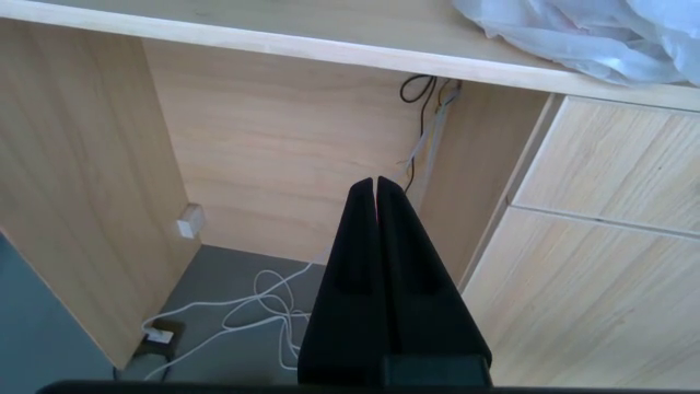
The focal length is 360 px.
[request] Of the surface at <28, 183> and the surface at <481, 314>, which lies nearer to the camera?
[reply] The surface at <481, 314>.
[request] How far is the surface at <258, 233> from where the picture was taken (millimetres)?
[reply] 1218 millimeters.
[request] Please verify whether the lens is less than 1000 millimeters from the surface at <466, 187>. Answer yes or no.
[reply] Yes.
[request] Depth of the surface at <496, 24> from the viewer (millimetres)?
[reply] 323 millimeters.
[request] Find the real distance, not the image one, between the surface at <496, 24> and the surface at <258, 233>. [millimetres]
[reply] 1033 millimeters.
